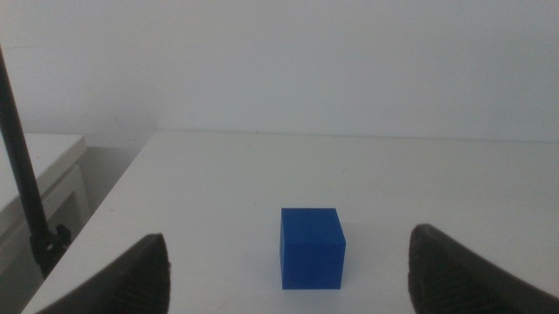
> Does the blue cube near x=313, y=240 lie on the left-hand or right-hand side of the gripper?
right
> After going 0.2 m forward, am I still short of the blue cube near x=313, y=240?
nope
